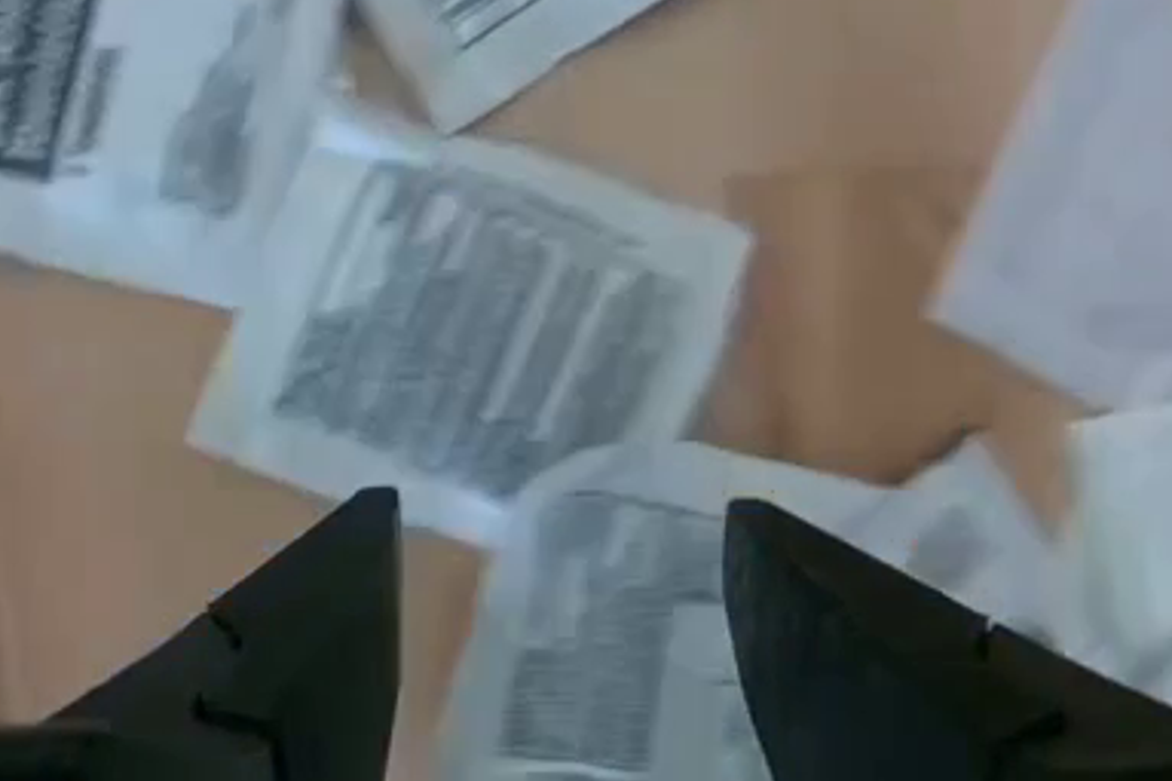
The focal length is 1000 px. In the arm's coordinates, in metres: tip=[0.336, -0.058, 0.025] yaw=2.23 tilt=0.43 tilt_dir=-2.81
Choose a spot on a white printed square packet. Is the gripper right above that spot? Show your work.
White printed square packet: pixel (478, 332)
Where the gripper would land: (546, 521)
Gap right in the image ≈ -0.009 m
Gap up in the image ≈ 0.023 m
Image right, in the arm's axes = (cos(yaw), sin(yaw)) = (cos(2.23), sin(2.23)) = (-0.612, 0.790)
Image up, in the arm's axes = (-sin(yaw), cos(yaw)) = (-0.790, -0.612)
Move = gap right × image right + gap up × image up = -0.009 × (-0.612, 0.790) + 0.023 × (-0.790, -0.612) = (-0.013, -0.021) m
Goal = tip + move = (0.336, -0.058) + (-0.013, -0.021) = (0.323, -0.079) m
Distance to move = √((-0.013)² + (-0.021)²) = 0.025 m
Lined up (within 0.02 m)? 0.025 ≥ 0.02, so no
